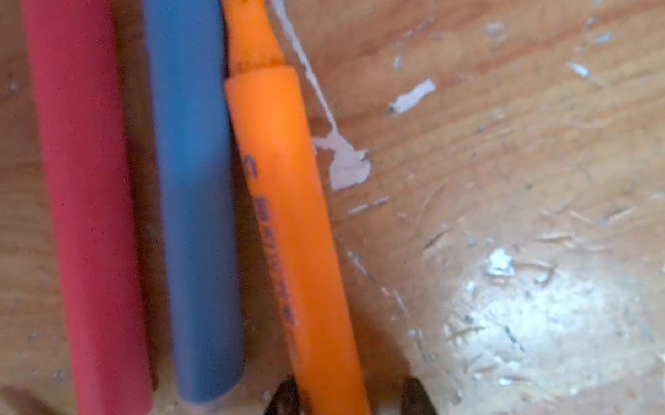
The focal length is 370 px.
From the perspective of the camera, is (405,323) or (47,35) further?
(405,323)

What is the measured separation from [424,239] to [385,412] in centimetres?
4.6

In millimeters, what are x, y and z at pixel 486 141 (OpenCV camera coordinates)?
(35, -14, 83)

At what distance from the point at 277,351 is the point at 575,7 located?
102 millimetres

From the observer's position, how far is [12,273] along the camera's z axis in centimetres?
9.8

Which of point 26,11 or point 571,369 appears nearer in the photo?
point 26,11

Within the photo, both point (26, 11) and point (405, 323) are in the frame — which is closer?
point (26, 11)

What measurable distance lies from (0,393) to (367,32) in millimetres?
132

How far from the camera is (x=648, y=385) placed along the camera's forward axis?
9.5cm

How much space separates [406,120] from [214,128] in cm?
4.2

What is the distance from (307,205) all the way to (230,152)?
0.077ft

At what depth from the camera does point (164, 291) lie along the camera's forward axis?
0.319 feet

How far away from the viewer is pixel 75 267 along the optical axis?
0.083m

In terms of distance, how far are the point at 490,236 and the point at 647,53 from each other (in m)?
0.049

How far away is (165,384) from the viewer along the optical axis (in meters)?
0.103

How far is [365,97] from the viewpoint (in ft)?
0.271

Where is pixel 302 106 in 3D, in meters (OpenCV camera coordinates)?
(-0.006, -0.020, 0.076)

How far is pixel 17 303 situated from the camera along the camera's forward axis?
0.328 ft

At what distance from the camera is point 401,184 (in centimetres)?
8.7

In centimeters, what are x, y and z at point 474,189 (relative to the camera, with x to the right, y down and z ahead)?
(3.3, -0.4, 8.6)

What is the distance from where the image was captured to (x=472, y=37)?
7.8cm
